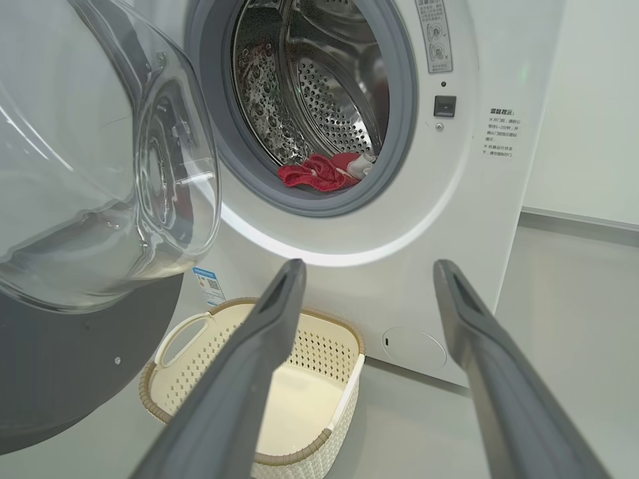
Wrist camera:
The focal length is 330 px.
(1) Which has more distance from the camera: pixel [537, 208] or pixel [306, 40]? Answer in JSON.
Solution: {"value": "pixel [537, 208]"}
(2) Report the depth value at pixel [252, 183]. Measure in centimeters. Answer in JSON.
Solution: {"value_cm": 49.1}
(3) What depth would a depth sensor at the camera report for pixel [283, 104]? Measure in centimeters. Answer in JSON.
Solution: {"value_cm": 76.3}
